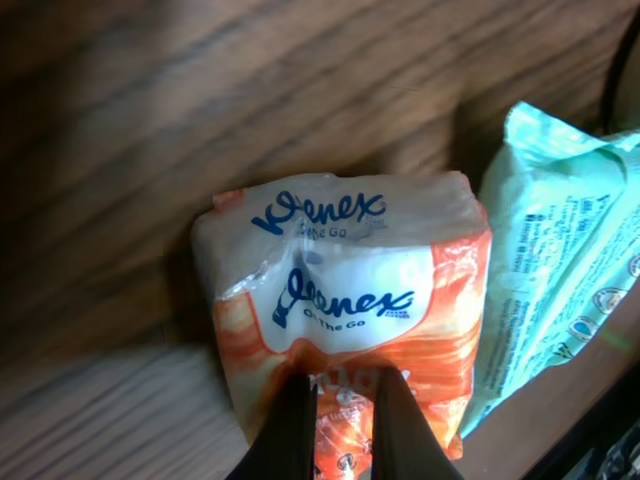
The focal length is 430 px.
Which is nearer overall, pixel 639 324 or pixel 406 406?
pixel 406 406

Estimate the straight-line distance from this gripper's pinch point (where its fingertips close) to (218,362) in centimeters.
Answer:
2.6

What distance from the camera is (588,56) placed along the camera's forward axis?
0.395 ft

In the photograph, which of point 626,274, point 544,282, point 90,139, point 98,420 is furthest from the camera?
point 626,274

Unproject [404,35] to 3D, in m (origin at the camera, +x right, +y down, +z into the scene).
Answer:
(0.017, -0.040, 0.084)

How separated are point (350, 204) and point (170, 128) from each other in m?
0.033

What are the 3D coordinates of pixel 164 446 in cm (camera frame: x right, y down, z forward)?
(-3.7, 4.9, 10.3)

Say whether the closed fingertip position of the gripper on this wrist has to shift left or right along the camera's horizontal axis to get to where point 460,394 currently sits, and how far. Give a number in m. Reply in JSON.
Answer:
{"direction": "right", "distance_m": 0.029}

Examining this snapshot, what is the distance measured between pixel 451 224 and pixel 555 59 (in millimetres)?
70

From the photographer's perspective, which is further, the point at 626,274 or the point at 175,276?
the point at 626,274

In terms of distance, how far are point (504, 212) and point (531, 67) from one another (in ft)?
0.135

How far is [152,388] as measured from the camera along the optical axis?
9.2 cm

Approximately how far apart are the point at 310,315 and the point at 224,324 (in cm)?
1.5

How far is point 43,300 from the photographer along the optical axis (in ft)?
0.234

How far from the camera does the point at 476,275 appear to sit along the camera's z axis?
7.9cm

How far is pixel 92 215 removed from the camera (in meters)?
0.069

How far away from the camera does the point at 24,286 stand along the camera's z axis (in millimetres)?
69

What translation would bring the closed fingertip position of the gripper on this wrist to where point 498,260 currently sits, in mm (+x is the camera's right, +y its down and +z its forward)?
(43, -29, 13)

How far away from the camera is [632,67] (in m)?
0.125

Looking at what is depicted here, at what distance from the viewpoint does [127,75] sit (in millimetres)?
62

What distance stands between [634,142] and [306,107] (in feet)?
0.270

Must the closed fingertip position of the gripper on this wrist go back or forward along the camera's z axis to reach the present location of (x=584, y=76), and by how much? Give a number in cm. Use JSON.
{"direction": "forward", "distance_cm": 2.9}

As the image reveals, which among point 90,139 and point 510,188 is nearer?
point 90,139

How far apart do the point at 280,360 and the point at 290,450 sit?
0.023 meters

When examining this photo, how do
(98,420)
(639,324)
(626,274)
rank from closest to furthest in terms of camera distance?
(98,420)
(626,274)
(639,324)

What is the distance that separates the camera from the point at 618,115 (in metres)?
0.134

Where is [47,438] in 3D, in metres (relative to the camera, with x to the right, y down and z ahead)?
(-0.052, 0.038, 0.084)
